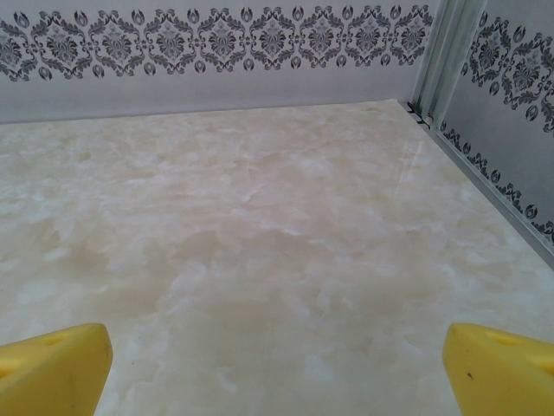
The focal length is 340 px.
<question>Which is the more distant of the spot at (98,192) and the spot at (235,65)?</question>
<answer>The spot at (235,65), it's more distant.</answer>
<question>Estimate how far from the lens the spot at (290,219) is. In meters, please.</question>
<answer>Roughly 0.278 metres from the viewpoint.</answer>
<question>What depth would a depth sensor at the camera report for the spot at (422,165) (meters)?</question>
<answer>I'd estimate 0.343 metres.</answer>
<question>Camera distance of the spot at (303,66) (meters)?</question>
<answer>The spot at (303,66) sits about 0.441 metres away.</answer>
